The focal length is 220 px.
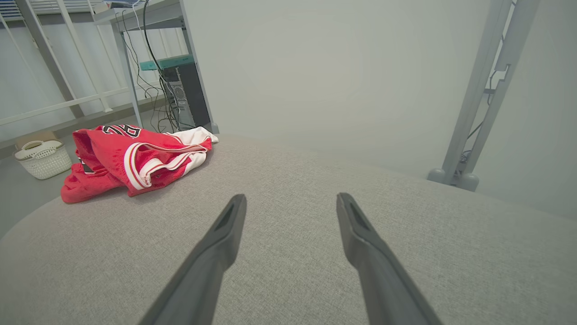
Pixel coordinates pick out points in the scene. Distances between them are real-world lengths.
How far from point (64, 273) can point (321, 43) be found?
2.284ft

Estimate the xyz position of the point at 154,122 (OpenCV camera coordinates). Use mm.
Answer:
(-1161, -502, 1910)

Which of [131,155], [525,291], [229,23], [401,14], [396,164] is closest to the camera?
[525,291]

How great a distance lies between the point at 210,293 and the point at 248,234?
0.637 feet

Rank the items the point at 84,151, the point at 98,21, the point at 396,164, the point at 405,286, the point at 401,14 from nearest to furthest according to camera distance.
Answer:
1. the point at 405,286
2. the point at 84,151
3. the point at 401,14
4. the point at 396,164
5. the point at 98,21

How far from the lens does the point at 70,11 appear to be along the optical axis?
171.2 centimetres

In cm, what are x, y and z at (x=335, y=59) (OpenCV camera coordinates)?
(12.9, -33.1, 60.6)

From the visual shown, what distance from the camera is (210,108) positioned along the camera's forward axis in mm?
1018

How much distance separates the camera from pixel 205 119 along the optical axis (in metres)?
1.759

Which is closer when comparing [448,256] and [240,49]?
[448,256]

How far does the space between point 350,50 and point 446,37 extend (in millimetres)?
212

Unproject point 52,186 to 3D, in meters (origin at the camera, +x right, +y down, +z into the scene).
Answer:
(-1.297, 0.032, 1.174)

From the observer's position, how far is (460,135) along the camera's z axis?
1.720 feet

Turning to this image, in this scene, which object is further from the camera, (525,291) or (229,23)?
(229,23)

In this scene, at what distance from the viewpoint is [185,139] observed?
19.19 inches

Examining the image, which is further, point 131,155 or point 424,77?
point 424,77

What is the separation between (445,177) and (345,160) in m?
0.358

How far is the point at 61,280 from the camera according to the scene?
0.236m

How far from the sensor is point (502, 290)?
0.181m

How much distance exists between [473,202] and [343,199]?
297 mm

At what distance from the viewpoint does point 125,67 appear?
143.4 cm

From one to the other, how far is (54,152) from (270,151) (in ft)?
4.898

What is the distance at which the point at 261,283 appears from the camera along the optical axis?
0.666 feet
